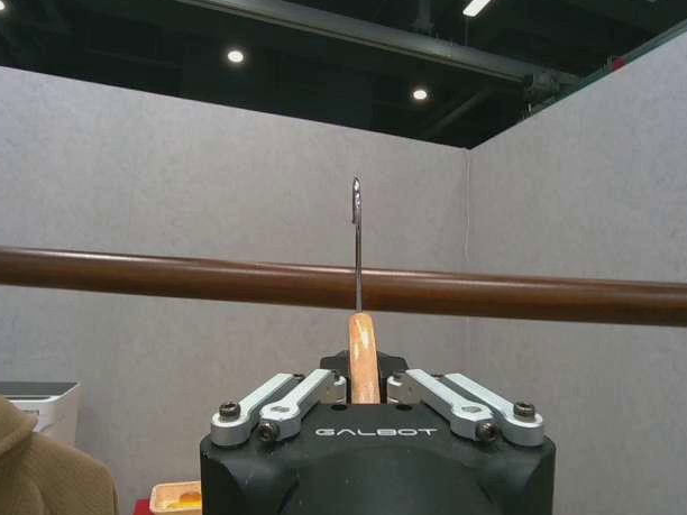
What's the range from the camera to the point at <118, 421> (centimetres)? 167.0 centimetres.
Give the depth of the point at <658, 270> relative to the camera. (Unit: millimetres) 1240 millimetres.
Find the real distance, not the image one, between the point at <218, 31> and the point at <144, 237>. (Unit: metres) 3.518 metres.
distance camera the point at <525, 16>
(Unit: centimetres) 395.5 centimetres.
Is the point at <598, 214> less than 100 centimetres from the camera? Nope.
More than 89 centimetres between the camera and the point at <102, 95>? Yep.
